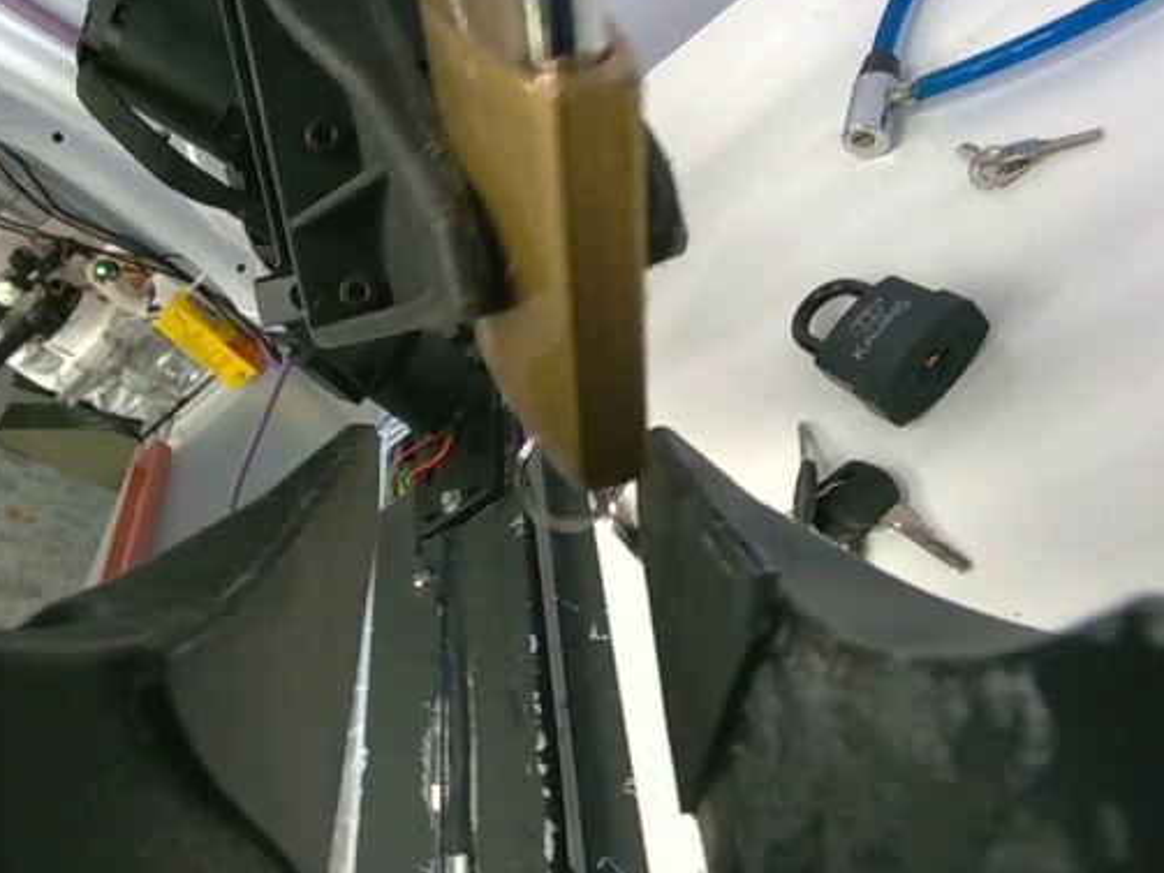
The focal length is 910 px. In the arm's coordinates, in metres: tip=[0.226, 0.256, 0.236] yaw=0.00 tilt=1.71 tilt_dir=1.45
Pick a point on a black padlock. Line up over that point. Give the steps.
Black padlock: at (903, 343)
Where the gripper would land: (508, 443)
Error right in the image ≈ 0.034 m
Error up in the image ≈ 0.169 m
Image right, in the arm's axes = (cos(yaw), sin(yaw)) = (cos(0.00), sin(0.00)) = (1.000, 0.000)
Image up, in the arm's axes = (-sin(yaw), cos(yaw)) = (0.000, 1.000)
Move = error right × image right + error up × image up = 0.034 × (1.000, 0.000) + 0.169 × (0.000, 1.000) = (0.034, 0.169) m
Target = tip + move = (0.226, 0.256) + (0.034, 0.169) = (0.260, 0.425) m
Length of the move = √(0.034² + 0.169²) = 0.172 m
Lined up before the move (within 0.02 m)? 0.172 ≥ 0.02, so no
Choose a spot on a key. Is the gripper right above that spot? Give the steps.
Key: at (996, 167)
Where the gripper would land: (508, 443)
Error right in the image ≈ 0.100 m
Error up in the image ≈ 0.261 m
Image right, in the arm's axes = (cos(yaw), sin(yaw)) = (cos(0.00), sin(0.00)) = (1.000, 0.000)
Image up, in the arm's axes = (-sin(yaw), cos(yaw)) = (0.000, 1.000)
Move = error right × image right + error up × image up = 0.100 × (1.000, 0.000) + 0.261 × (0.000, 1.000) = (0.100, 0.261) m
Target = tip + move = (0.226, 0.256) + (0.100, 0.261) = (0.326, 0.517) m
Length of the move = √(0.100² + 0.261²) = 0.280 m
Lined up (within 0.02 m)? 0.280 ≥ 0.02, so no
